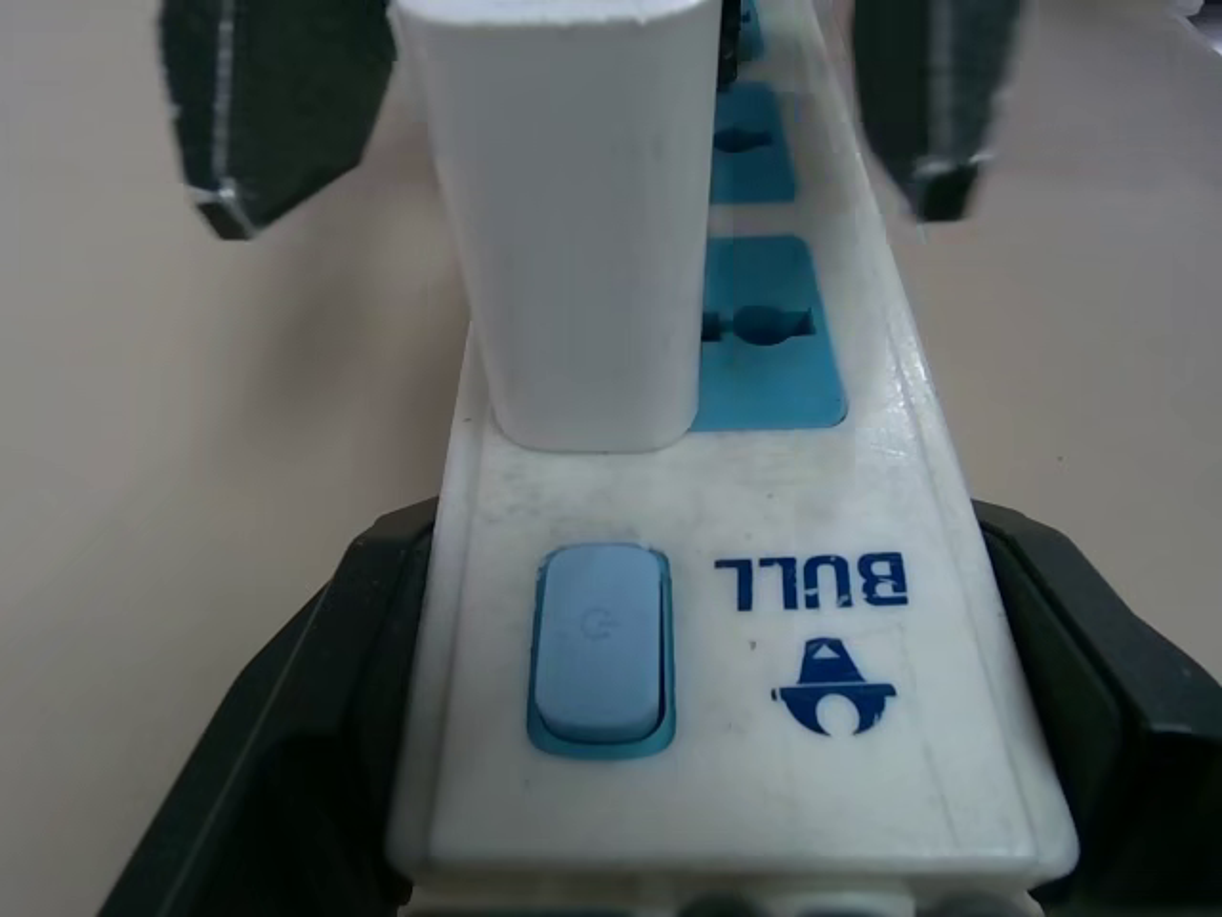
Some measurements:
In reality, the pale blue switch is 13 mm wide.
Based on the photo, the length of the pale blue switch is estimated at 19 mm.
